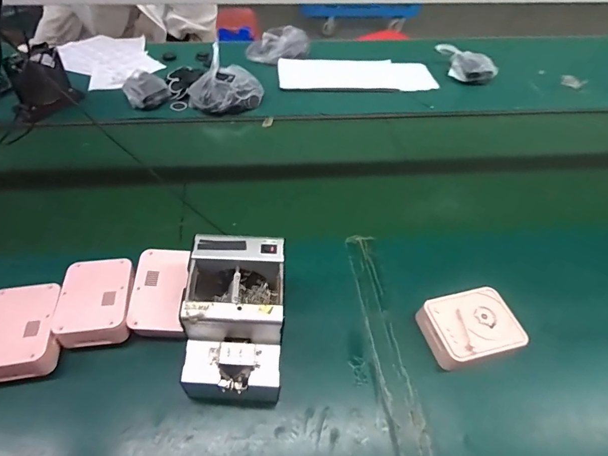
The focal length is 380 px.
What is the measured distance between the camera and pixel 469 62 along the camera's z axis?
112.7cm

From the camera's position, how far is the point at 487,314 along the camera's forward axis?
60.5 centimetres

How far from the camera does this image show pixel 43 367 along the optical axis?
19.00 inches

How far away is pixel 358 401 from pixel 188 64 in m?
0.994

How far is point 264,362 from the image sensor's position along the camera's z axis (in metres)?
0.483

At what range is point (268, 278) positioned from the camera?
1.800 feet

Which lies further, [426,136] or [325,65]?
[325,65]

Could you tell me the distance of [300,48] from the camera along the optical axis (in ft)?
3.740

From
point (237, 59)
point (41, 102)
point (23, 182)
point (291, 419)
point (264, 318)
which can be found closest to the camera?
point (264, 318)

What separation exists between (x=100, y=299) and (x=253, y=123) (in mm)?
578

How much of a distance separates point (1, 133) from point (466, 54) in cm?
124.0

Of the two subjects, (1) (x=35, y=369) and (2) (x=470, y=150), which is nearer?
(1) (x=35, y=369)

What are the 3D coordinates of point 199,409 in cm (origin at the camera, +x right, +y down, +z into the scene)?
(-14.3, 24.6, 50.7)

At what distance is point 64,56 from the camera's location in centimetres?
100.4

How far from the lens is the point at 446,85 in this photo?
44.28 inches

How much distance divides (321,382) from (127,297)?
0.309 m

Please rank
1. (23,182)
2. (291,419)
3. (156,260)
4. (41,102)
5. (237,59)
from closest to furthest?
(291,419)
(156,260)
(23,182)
(41,102)
(237,59)

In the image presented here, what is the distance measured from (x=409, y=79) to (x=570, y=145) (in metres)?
0.419

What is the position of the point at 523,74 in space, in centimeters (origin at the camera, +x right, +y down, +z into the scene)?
(62.0, -43.8, 116.7)

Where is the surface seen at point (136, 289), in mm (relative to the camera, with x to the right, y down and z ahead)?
(-250, 91, 547)

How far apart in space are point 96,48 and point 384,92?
0.882 meters

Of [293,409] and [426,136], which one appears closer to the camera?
[293,409]

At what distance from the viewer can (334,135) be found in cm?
94.4
